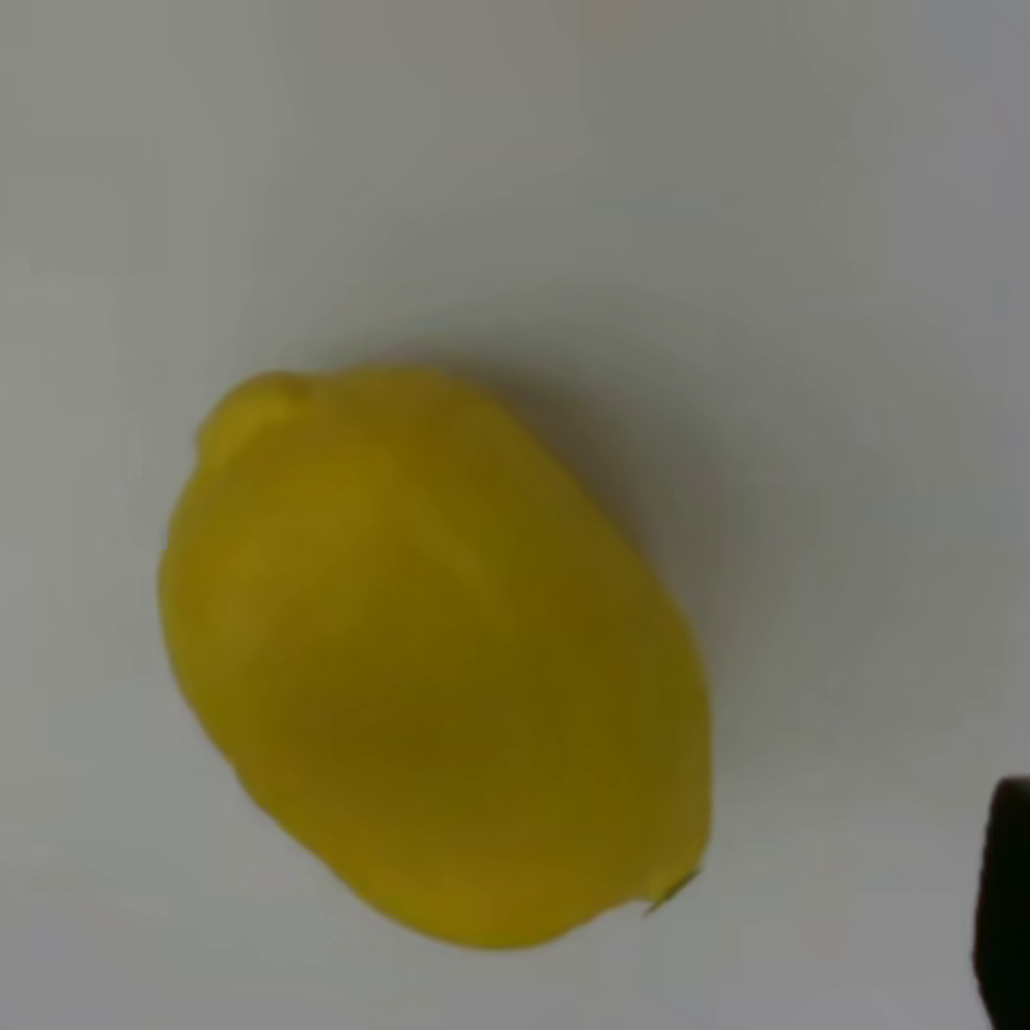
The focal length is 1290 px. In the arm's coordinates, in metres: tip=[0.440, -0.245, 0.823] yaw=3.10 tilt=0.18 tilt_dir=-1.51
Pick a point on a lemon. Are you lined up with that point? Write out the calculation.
Lemon: pixel (432, 655)
Going straight down, the gripper lands at: (481, 687)
Gap right in the image: about -0.006 m
Gap up in the image: about 0.005 m
Image right, in the arm's axes = (cos(yaw), sin(yaw)) = (cos(3.10), sin(3.10)) = (-0.999, 0.042)
Image up, in the arm's axes = (-sin(yaw), cos(yaw)) = (-0.042, -0.999)
Move = gap right * image right + gap up * image up = -0.006 * (-0.999, 0.042) + 0.005 * (-0.042, -0.999) = (0.006, -0.005) m
New position = tip + move = (0.440, -0.245) + (0.006, -0.005) = (0.446, -0.250) m
Length of the move = sqrt(0.006^2 + (-0.005)^2) = 0.008 m
Lined up (within 0.02 m)? 0.008 < 0.02, so yes
